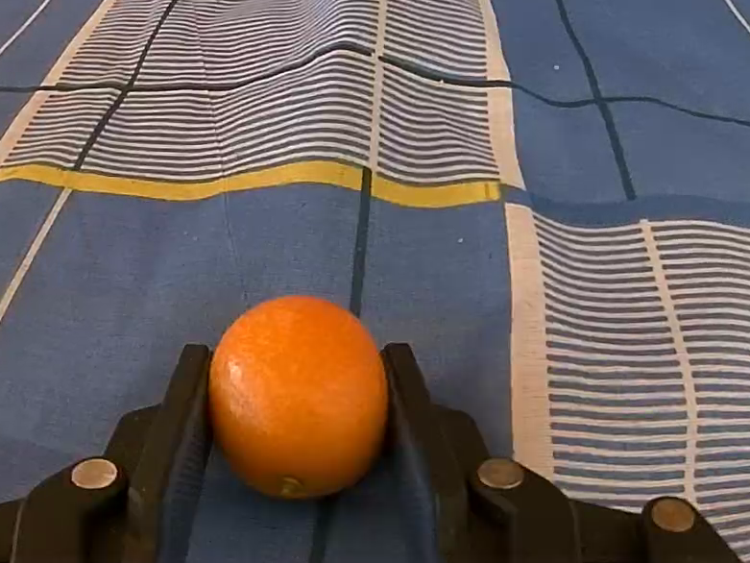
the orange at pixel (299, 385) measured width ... 3.2 centimeters
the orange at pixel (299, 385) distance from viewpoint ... 9.6 centimeters
